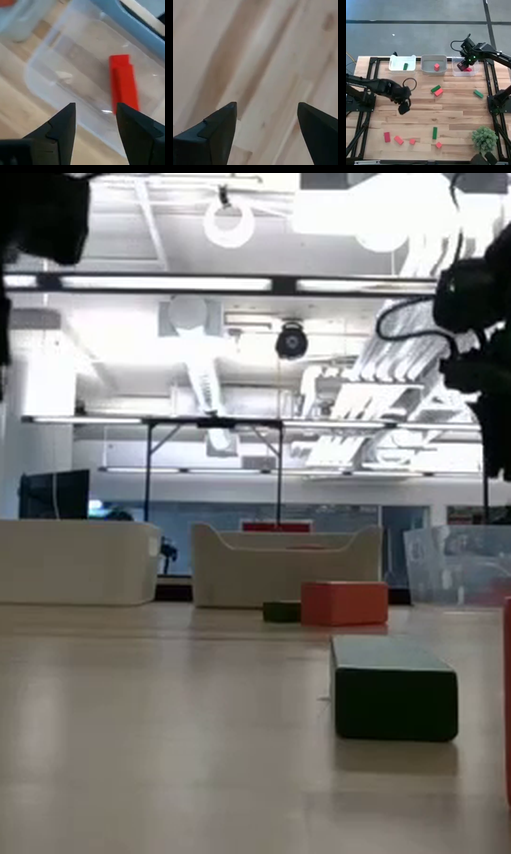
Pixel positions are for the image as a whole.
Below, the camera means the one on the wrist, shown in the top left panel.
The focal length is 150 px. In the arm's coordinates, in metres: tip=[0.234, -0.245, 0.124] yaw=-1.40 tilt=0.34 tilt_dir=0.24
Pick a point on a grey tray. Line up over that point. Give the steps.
Grey tray: pixel (7, 25)
Spot straight below the gripper: (91, 92)
Error right in the picture: about -0.093 m
Error up in the picture: about 0.079 m
Picture right, in the arm's axes = (cos(yaw), sin(yaw)) = (cos(-1.40), sin(-1.40)) = (0.170, -0.985)
Picture up, in the arm's axes = (-sin(yaw), cos(yaw)) = (0.985, 0.170)
Move = error right * picture right + error up * picture up = -0.093 * (0.170, -0.985) + 0.079 * (0.985, 0.170) = (0.062, 0.105) m
Goal = tip + move = (0.234, -0.245) + (0.062, 0.105) = (0.296, -0.140) m
Distance to move = sqrt(0.062^2 + 0.105^2) = 0.122 m
Lined up to begin with (within 0.02 m)? 0.122 >= 0.02, so no
